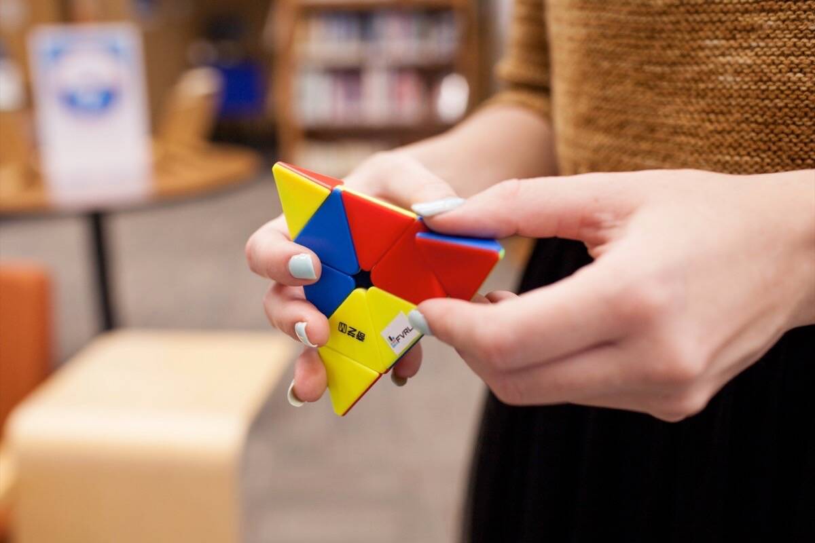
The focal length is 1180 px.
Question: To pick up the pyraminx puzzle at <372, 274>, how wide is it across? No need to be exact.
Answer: 8 centimeters

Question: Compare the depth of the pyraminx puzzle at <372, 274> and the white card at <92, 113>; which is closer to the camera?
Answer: the pyraminx puzzle

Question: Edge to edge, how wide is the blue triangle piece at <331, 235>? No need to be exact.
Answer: 3 centimeters

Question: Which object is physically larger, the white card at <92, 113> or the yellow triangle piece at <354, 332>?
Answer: the white card

